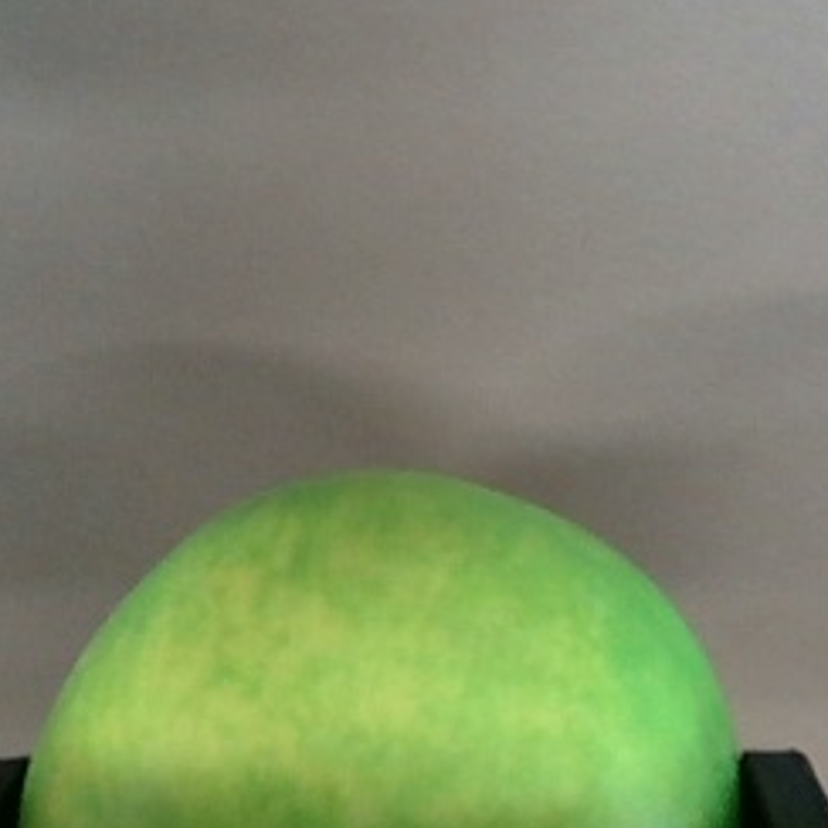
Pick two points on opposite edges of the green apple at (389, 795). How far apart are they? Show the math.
Real size: about 7.2 cm
Opposite edges: (25, 795), (734, 795)
Size in pixels = 734 - 25 = 709 px
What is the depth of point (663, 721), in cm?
13.2
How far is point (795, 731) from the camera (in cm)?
24.9
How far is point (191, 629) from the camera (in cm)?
13.1
